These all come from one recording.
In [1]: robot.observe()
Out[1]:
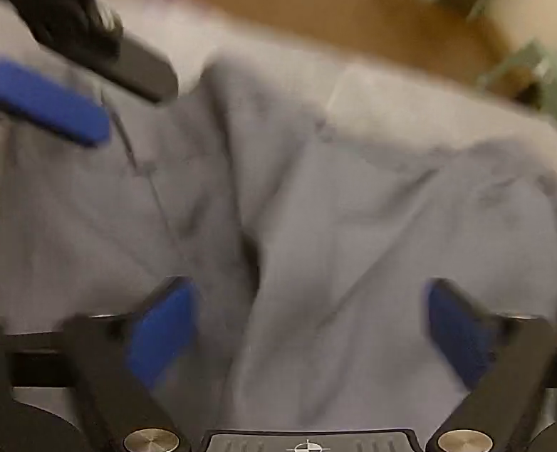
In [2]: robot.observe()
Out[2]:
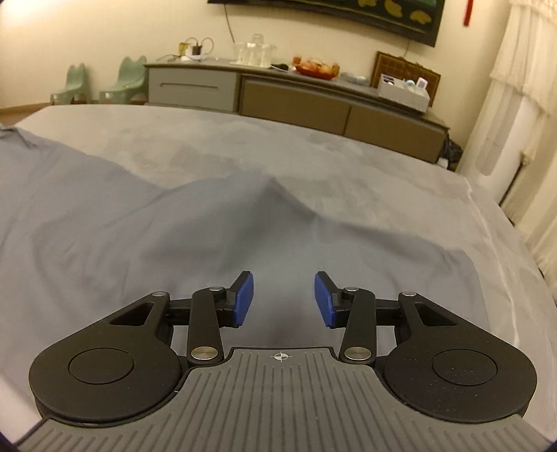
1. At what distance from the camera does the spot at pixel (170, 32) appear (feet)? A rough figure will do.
4 feet
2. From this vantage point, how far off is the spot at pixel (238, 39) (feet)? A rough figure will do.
4 feet
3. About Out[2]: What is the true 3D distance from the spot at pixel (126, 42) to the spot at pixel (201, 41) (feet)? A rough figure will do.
2 feet
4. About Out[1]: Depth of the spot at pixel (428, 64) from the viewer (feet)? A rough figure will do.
5 feet
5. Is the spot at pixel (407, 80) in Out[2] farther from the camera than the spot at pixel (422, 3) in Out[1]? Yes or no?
No
